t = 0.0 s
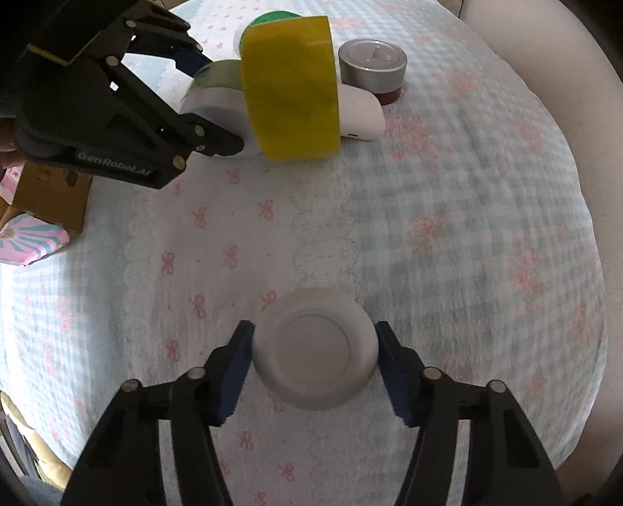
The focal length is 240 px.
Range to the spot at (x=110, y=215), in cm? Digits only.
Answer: 14.8
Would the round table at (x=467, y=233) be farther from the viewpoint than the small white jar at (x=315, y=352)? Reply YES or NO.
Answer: YES
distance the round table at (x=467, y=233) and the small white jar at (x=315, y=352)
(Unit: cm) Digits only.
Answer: 10.9
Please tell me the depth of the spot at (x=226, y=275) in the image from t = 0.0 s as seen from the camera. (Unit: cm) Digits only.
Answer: 12.9
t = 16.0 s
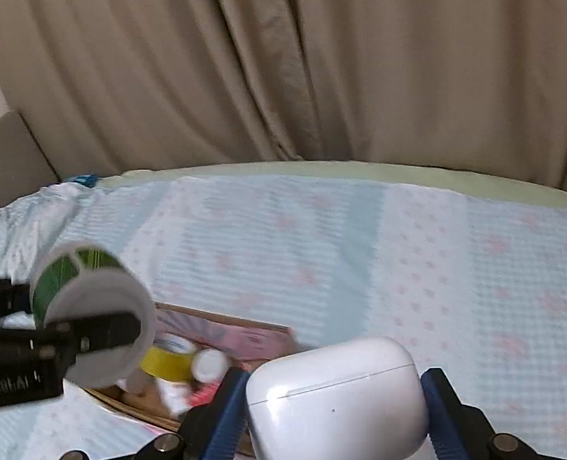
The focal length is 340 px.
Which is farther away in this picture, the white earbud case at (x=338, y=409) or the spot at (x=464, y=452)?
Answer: white earbud case at (x=338, y=409)
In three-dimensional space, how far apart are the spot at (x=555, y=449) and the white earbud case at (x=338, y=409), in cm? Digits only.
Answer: 43.9
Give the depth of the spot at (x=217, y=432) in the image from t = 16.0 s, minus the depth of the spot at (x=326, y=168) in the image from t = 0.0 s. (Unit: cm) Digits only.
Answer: -6.3
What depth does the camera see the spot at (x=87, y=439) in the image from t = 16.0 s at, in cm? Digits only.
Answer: 43.4
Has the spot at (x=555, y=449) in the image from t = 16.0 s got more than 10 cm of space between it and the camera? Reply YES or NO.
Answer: YES
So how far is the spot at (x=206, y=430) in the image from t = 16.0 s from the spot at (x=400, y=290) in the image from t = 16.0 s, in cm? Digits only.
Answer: 49.8
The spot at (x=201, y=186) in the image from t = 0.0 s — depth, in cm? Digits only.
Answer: 14.2
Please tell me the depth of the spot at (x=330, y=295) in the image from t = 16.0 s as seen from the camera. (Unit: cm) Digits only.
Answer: 54.8
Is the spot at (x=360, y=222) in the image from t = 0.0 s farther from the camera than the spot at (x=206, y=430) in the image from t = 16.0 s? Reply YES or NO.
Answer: YES
